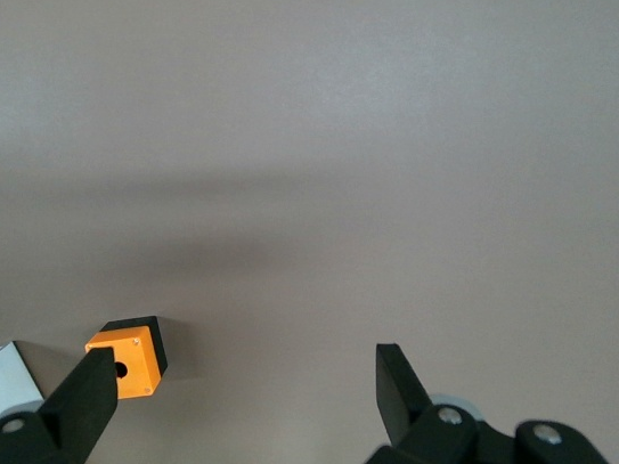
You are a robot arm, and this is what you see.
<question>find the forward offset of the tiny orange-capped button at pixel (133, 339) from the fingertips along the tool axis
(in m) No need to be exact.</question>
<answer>0.36 metres.</answer>
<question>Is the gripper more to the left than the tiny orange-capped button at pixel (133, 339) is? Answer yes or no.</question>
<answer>No.</answer>
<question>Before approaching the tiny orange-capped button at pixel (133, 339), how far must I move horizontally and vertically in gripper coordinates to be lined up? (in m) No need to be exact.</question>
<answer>0.16 metres left; 0.16 metres down.</answer>
